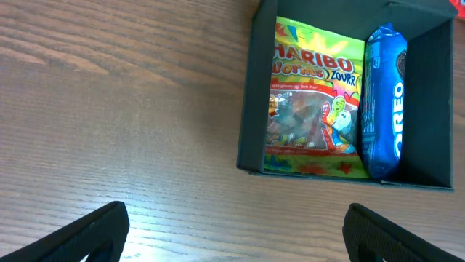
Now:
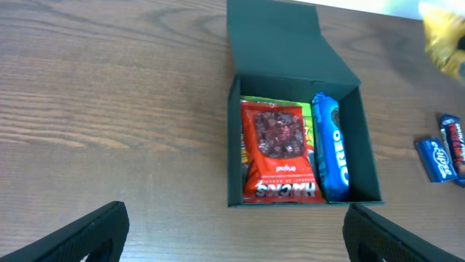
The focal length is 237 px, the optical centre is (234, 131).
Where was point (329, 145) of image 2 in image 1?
[385, 102]
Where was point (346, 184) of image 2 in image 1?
[398, 157]
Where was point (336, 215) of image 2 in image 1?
[370, 191]
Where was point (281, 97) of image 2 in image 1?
[328, 25]
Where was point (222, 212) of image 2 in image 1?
[229, 173]
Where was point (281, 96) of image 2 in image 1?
[329, 24]
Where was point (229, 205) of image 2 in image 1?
[238, 166]
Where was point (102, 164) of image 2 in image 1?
[69, 91]
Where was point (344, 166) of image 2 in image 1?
[400, 133]
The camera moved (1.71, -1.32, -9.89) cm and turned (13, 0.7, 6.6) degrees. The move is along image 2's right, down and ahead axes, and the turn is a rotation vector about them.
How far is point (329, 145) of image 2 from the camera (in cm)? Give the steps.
In image 1: (385, 102)
Lens distortion: small
Without the rotation = (385, 102) rotated by (-13, -0.7, -6.6) degrees = (378, 139)
Disparity in x = 378 - 329 = 49 px
Pixels from centre = 378 - 234 = 144 px
Depth = (focal length * move right - pixels from centre * move ahead) / disparity = (237 * 1.71 - 144 * (-9.89)) / 49 = (405.27 - (-1424.16)) / 49 = 1829.43 / 49 = 37.3 cm
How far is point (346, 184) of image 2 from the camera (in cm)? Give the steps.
In image 1: (398, 157)
Lens distortion: small
Without the rotation = (398, 157) rotated by (-13, -0.7, -6.6) degrees = (406, 193)
Disparity in x = 406 - 346 = 60 px
Pixels from centre = 406 - 234 = 172 px
Depth = (focal length * move right - pixels from centre * move ahead) / disparity = (237 * 1.71 - 172 * (-9.89)) / 60 = (405.27 - (-1701.08)) / 60 = 2106.35 / 60 = 35.1 cm
